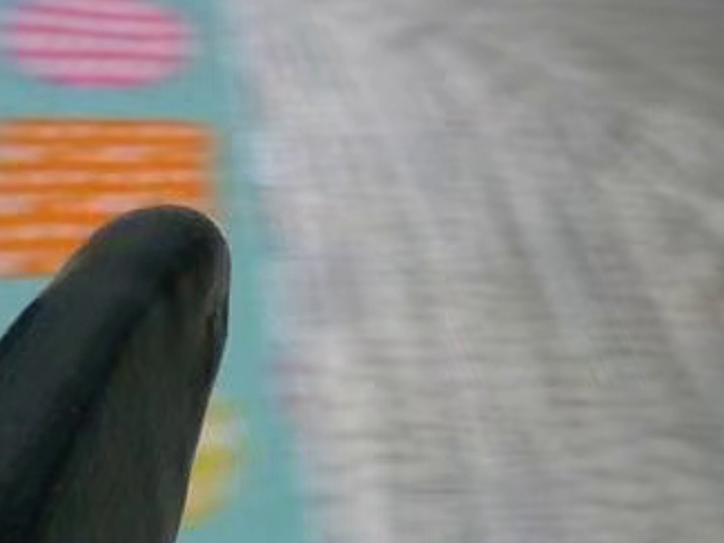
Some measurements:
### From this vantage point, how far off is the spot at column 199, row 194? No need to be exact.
Maybe 0.55m.

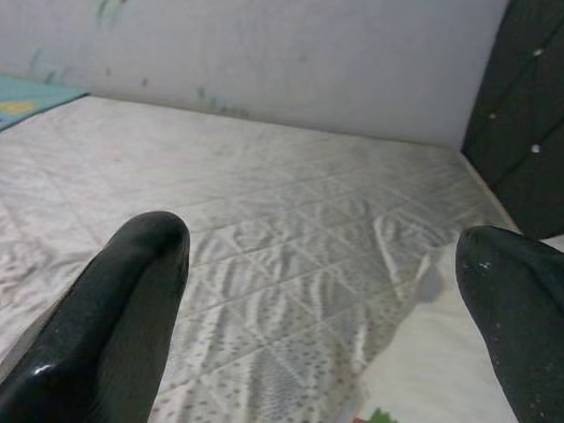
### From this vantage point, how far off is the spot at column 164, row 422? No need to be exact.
Maybe 0.45m.

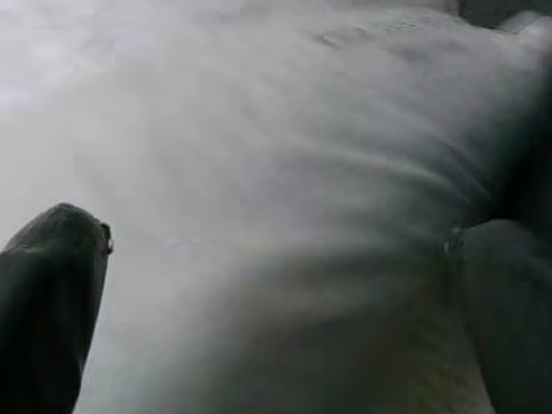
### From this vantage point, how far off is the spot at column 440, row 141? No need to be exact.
Maybe 0.32m.

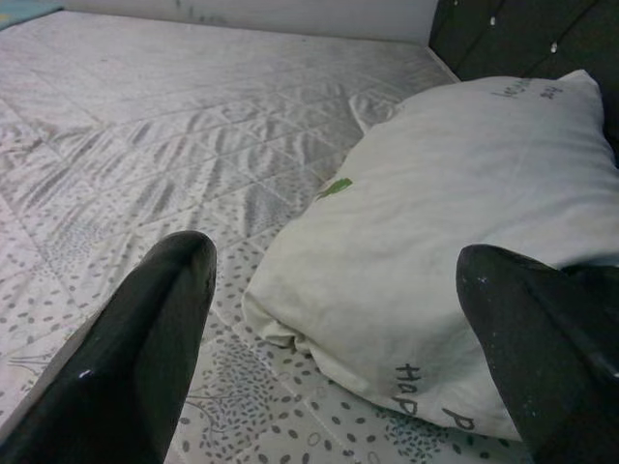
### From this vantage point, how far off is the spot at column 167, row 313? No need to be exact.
Maybe 0.07m.

